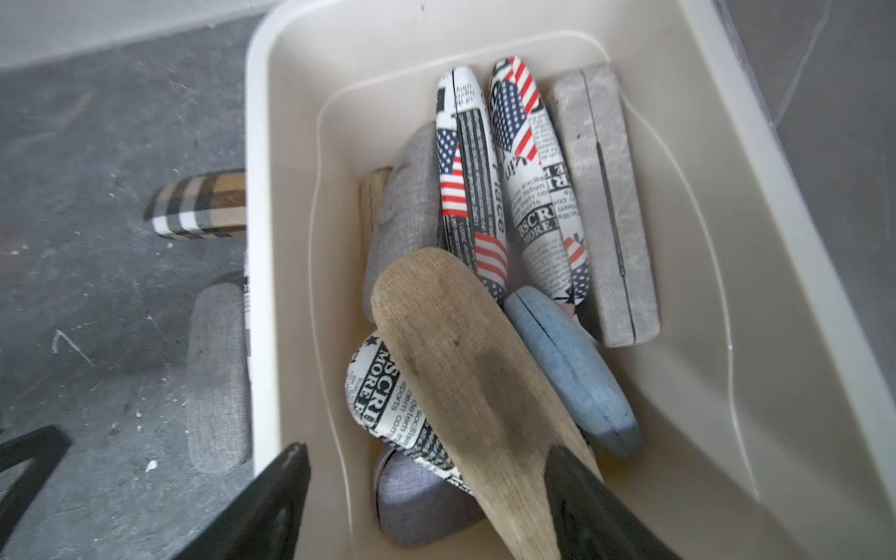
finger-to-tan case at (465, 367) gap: 4.7 cm
